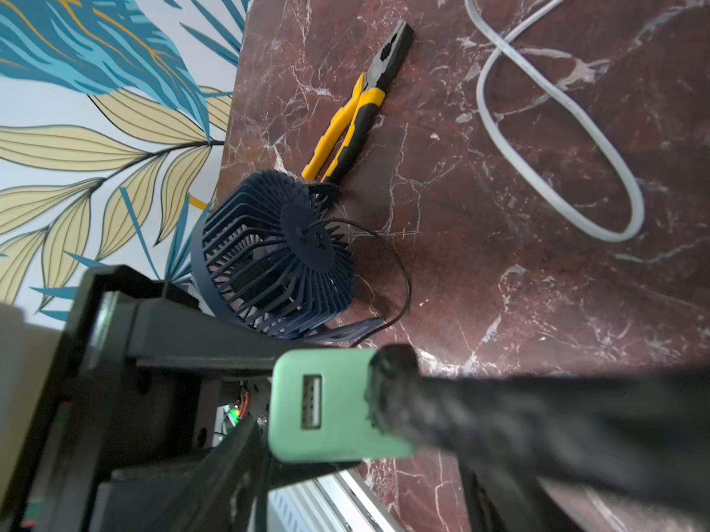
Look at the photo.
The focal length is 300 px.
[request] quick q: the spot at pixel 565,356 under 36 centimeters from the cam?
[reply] Yes
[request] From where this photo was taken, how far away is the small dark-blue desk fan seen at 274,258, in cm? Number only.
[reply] 21.9
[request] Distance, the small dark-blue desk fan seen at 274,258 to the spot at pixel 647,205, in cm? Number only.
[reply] 22.3
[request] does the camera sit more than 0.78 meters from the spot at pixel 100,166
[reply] No
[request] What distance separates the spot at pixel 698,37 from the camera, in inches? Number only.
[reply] 5.7
